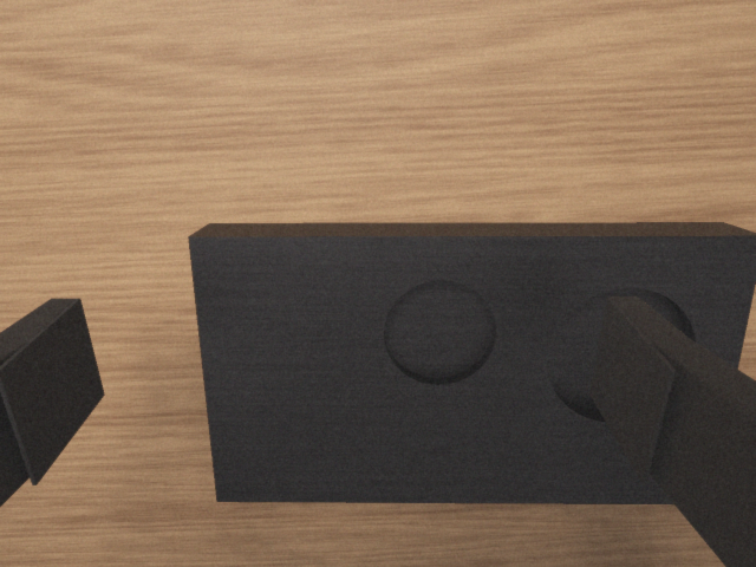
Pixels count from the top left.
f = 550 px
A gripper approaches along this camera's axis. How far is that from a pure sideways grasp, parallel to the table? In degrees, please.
73 degrees
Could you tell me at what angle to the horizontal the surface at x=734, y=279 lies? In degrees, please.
0 degrees
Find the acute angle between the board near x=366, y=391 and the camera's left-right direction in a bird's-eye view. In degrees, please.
0 degrees
